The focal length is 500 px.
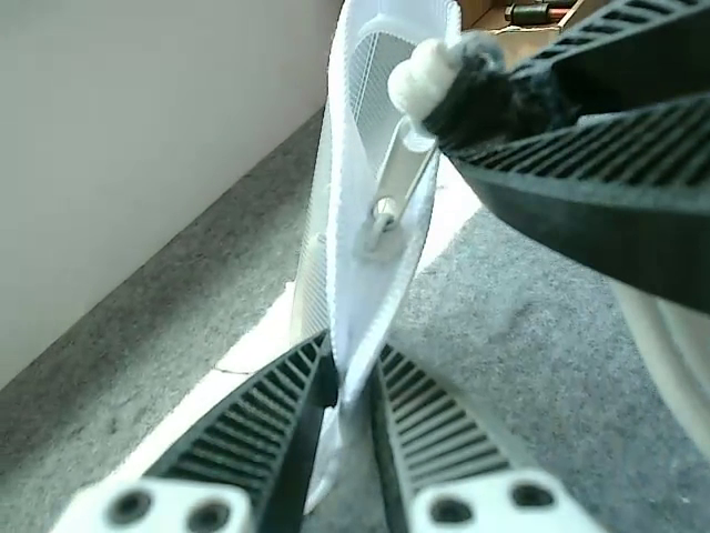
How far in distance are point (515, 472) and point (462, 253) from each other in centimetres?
25.6

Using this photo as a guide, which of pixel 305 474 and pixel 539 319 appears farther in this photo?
pixel 539 319

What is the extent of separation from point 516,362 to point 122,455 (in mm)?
238

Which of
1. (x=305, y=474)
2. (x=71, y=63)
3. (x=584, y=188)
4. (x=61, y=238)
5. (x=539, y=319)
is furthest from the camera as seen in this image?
(x=61, y=238)

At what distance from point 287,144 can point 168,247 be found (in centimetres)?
15.3

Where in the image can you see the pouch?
(361, 133)

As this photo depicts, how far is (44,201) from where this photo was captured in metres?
0.386

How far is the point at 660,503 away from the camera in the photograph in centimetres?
20.1

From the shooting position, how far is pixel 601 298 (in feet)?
0.888

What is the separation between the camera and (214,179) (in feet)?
1.586

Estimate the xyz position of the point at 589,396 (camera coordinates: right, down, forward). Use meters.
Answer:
(0.112, 0.063, 0.238)

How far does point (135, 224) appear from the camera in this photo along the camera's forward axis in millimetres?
444

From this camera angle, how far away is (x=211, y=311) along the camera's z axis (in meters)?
0.367

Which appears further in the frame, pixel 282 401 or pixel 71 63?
pixel 71 63

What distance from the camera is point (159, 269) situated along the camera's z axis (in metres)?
0.427

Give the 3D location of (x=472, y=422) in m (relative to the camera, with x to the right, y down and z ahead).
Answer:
(0.021, 0.028, 0.090)

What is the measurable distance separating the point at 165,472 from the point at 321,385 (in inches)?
1.65

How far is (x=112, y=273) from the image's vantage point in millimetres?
445
